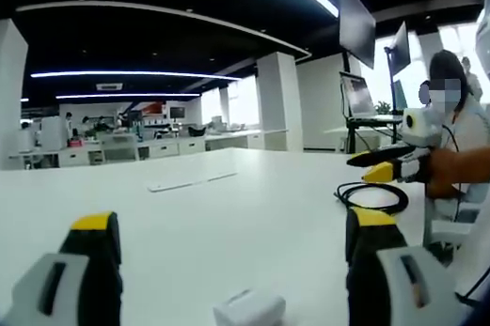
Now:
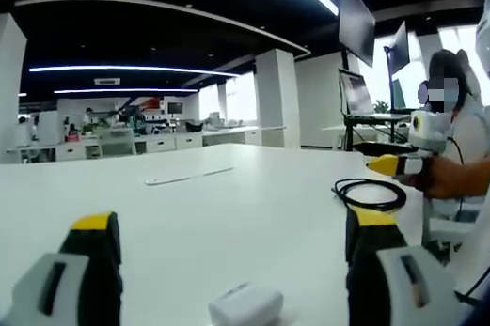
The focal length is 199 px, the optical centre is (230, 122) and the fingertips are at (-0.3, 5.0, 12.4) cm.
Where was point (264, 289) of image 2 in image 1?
[266, 294]
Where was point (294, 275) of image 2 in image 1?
[296, 280]
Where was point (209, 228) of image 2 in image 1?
[212, 234]
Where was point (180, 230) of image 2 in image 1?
[184, 236]
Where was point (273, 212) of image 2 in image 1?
[275, 217]
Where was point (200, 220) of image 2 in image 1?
[204, 226]
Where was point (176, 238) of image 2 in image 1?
[180, 244]
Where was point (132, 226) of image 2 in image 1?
[132, 227]
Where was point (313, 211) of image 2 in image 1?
[315, 216]
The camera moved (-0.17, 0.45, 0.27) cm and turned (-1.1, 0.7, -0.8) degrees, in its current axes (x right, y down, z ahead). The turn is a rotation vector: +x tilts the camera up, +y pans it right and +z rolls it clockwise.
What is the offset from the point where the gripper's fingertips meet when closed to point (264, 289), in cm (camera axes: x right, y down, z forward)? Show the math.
Same point in image 1: (266, 294)
Lens distortion: too large to triangulate
Depth by eye ≈ 13.9 cm
Right of the camera ≈ 3.3 cm
Down from the camera ≈ 16.1 cm
From the fingertips = (right, down, depth) − fingertips = (3.3, 16.1, 13.9) − (-0.3, 5.0, 12.4) = (3.6, 11.1, 1.5) cm
If I closed now, would that point be between the fingertips? no
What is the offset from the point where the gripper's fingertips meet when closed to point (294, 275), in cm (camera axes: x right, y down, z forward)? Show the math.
Same point in image 1: (296, 280)
Lens distortion: too large to triangulate
Depth by eye ≈ 15.2 cm
Right of the camera ≈ 6.7 cm
Down from the camera ≈ 15.9 cm
From the fingertips = (right, down, depth) − fingertips = (6.7, 15.9, 15.2) − (-0.3, 5.0, 12.4) = (7.0, 10.9, 2.8) cm
If I closed now, would that point be between the fingertips? no
